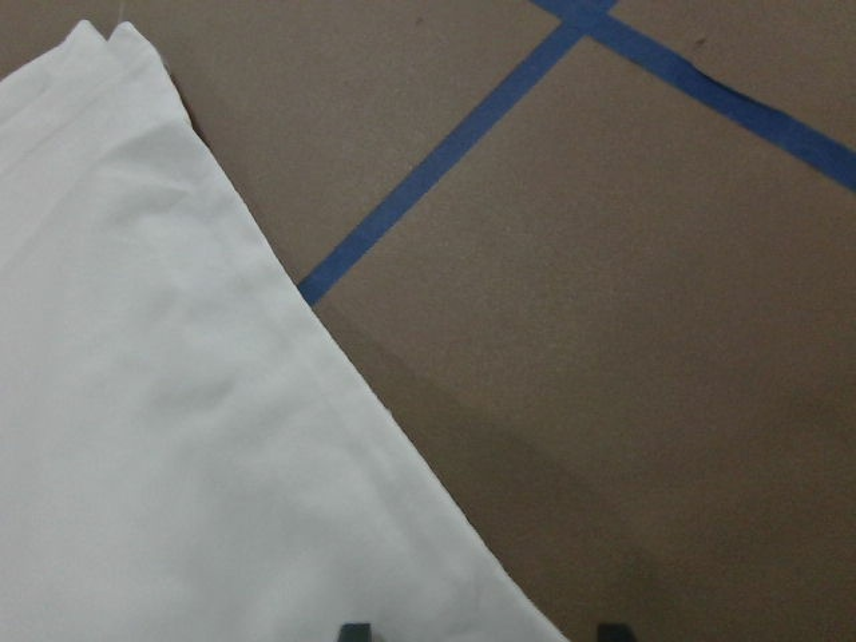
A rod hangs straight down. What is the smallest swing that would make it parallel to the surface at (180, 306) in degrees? about 82 degrees
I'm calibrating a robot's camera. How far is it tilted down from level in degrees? about 64 degrees
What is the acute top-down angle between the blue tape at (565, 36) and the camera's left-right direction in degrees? about 42 degrees
